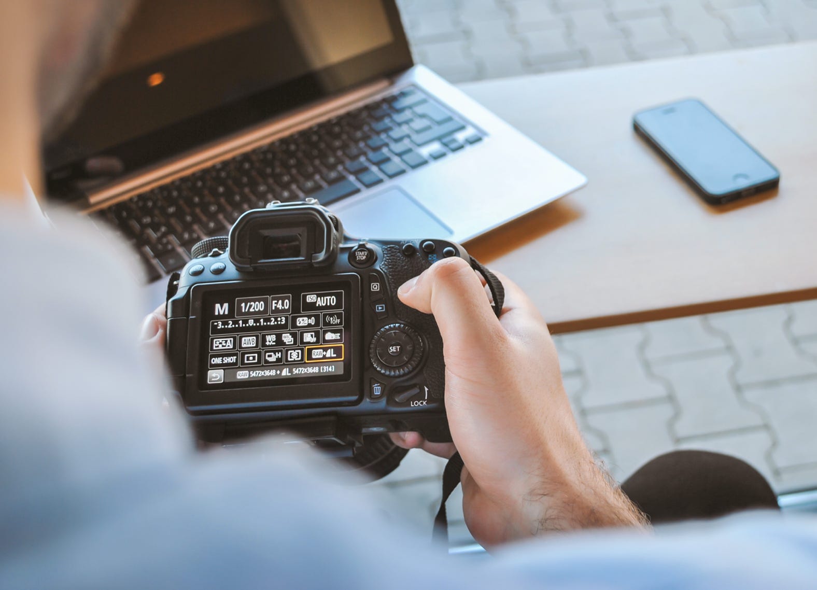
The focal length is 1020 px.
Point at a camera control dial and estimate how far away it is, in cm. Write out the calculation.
Location: (395, 350)
Edge pixels: (372, 365), (419, 334)
Size in pixels = √((419 − 372)² + (365 − 334)²) = 56 px
True size ≈ 2.8 cm
Depth = focal length × true size / size in pixels = 1020 × 2.8 / 56 = 51.0 cm
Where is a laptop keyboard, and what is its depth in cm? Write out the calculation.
Location: (290, 175)
Edge pixels: (120, 234), (456, 116)
Size in pixels = √((456 − 120)² + (234 − 116)²) = 356 px
True size ≈ 22.4 cm
Depth = focal length × true size / size in pixels = 1020 × 22.4 / 356 = 64.2 cm
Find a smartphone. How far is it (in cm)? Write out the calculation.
Location: (706, 150)
Edge pixels: (641, 111), (768, 190)
Size in pixels = √((768 − 641)² + (190 − 111)²) = 150 px
True size ≈ 9.3 cm
Depth = focal length × true size / size in pixels = 1020 × 9.3 / 150 = 63.2 cm
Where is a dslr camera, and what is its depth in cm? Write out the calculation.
Location: (309, 335)
Edge pixels: (169, 293), (444, 377)
Size in pixels = √((444 − 169)² + (377 − 293)²) = 288 px
True size ≈ 14.5 cm
Depth = focal length × true size / size in pixels = 1020 × 14.5 / 288 = 51.4 cm
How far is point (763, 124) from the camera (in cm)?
66.2
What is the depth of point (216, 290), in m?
0.521
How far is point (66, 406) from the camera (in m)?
0.319
